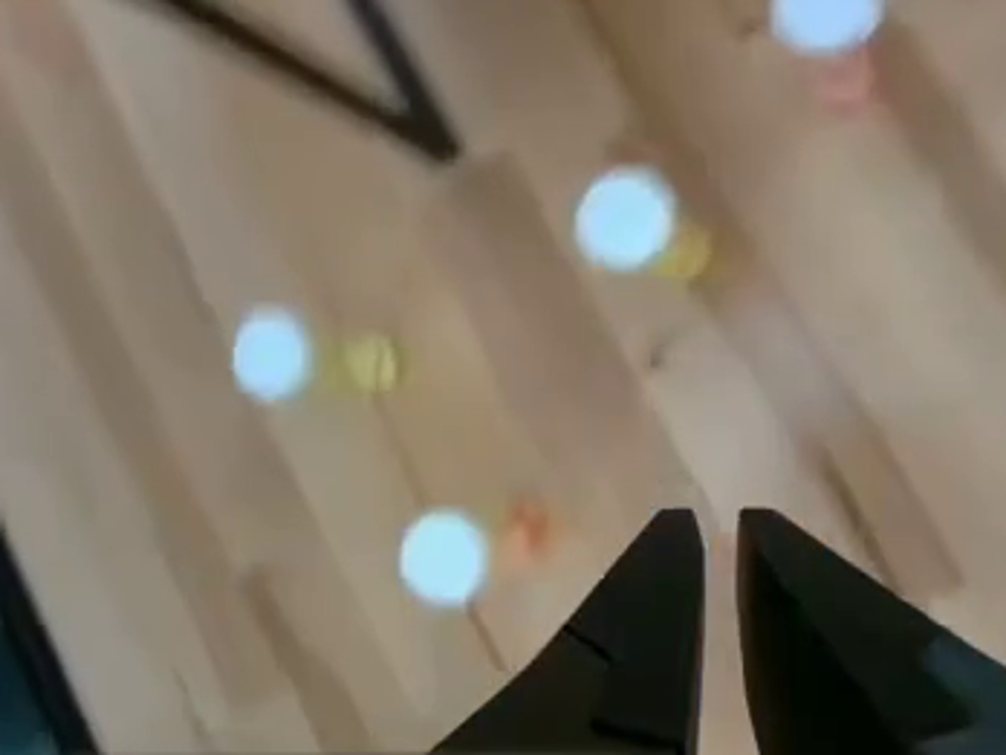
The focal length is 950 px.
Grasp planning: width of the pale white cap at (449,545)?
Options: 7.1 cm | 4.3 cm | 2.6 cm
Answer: 2.6 cm
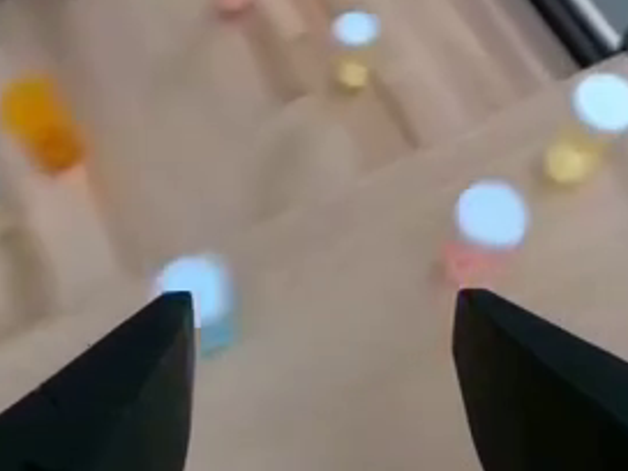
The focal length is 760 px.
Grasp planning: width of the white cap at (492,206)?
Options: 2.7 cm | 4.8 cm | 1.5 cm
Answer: 2.7 cm
